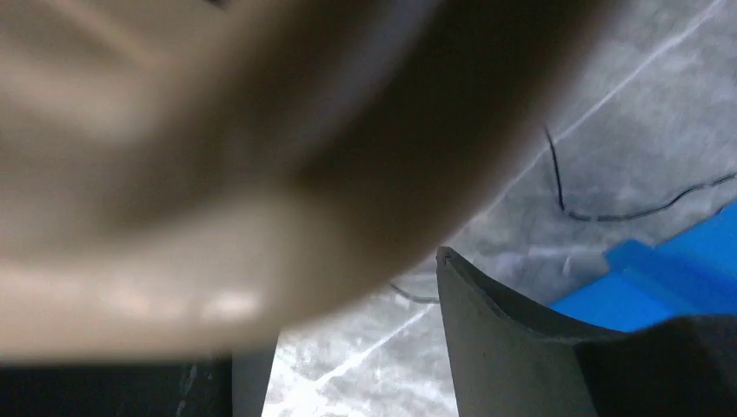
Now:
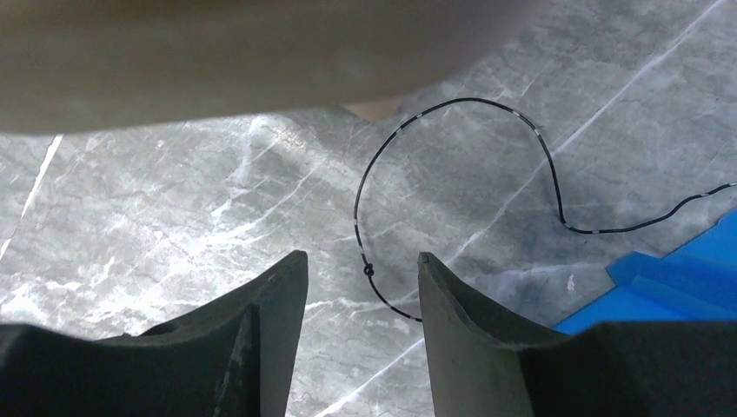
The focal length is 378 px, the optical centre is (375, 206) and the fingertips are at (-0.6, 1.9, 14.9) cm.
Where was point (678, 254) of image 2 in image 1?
[675, 242]
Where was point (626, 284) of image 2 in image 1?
[620, 269]
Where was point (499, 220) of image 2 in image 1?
[499, 204]
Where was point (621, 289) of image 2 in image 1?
[616, 274]
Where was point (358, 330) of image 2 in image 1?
[362, 304]
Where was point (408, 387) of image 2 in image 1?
[408, 356]
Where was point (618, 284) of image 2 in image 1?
[613, 269]
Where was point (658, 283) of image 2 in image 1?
[652, 270]
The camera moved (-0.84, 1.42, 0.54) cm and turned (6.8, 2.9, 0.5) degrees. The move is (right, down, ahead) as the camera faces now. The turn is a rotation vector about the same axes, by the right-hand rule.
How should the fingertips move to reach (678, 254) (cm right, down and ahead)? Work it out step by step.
Same point in image 1: (675, 242)
Lens distortion: small
Corrected for the turn = (675, 242) rotated by (-6.8, -2.9, -0.5) degrees = (650, 283)
Disparity in y = 283 - 254 = 29 px
Pixels from centre = 283 - 206 = 77 px
Depth = (focal length × move down - pixels from centre × move ahead) / disparity = (378 × 1.42 - 77 × 0.54) / 29 = (536.76 - 41.58) / 29 = 495.18 / 29 = 17.1 cm
Right of the camera ≈ 13.9 cm
Down from the camera ≈ 2.2 cm
From the fingertips = (right, down, depth) - fingertips = (13.9, 2.2, 17.1) - (-0.6, 1.9, 14.9) = (14.5, 0.3, 2.2) cm
Is that point where the fingertips would close? no
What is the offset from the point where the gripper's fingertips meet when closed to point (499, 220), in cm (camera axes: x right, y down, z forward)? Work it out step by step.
Same point in image 1: (499, 204)
Lens distortion: small
Corrected for the turn = (499, 204) rotated by (-6.8, -2.9, -0.5) degrees = (479, 248)
Disparity in y = 248 - 220 = 28 px
Pixels from centre = 248 - 206 = 42 px
Depth = (focal length × move down - pixels from centre × move ahead) / disparity = (378 × 1.42 - 42 × 0.54) / 28 = (536.76 - 22.68) / 28 = 514.08 / 28 = 18.4 cm
Right of the camera = (x - centre x) × depth / focal length = (499 - 375) × 18.4 / 378 = 6.0 cm
Down from the camera = (y - centre y) × depth / focal length = (220 - 206) × 18.4 / 378 = 0.7 cm
From the fingertips = (right, down, depth) - fingertips = (6.0, 0.7, 18.4) - (-0.6, 1.9, 14.9) = (6.6, -1.2, 3.5) cm
Is that point where the fingertips would close? no
